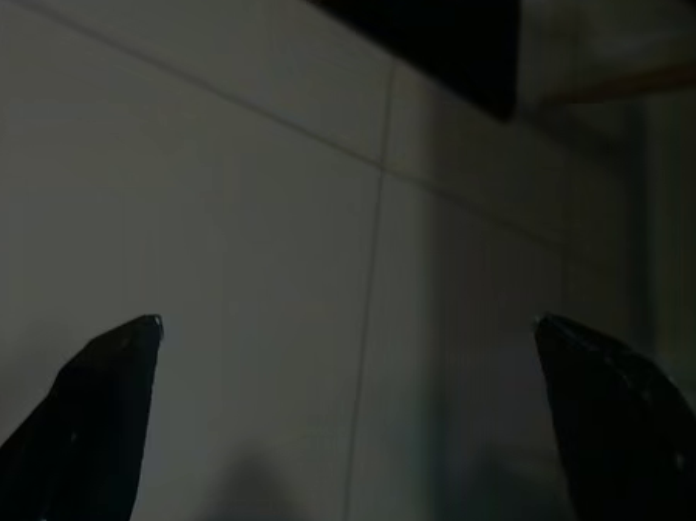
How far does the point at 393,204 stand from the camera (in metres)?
0.993

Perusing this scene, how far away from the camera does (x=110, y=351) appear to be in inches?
3.63

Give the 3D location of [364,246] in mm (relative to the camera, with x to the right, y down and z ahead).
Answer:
(23, -21, 945)

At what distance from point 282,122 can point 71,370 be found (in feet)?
2.646

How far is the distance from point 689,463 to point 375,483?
34.94 inches

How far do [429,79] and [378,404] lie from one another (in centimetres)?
54.3

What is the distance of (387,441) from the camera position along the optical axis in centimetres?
93.5

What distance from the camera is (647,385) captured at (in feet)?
0.275

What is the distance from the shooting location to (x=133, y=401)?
0.309 feet

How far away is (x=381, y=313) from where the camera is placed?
37.50 inches

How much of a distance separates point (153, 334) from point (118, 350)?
14mm

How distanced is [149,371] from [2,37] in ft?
2.160

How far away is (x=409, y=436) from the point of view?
96.9 centimetres

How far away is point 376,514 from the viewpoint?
90.7cm

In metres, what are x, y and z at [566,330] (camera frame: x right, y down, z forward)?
(0.035, 0.011, 0.105)

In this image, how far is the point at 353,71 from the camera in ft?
3.165

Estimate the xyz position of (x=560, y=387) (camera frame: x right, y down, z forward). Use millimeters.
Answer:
(33, 20, 101)

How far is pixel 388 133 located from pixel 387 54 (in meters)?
0.133
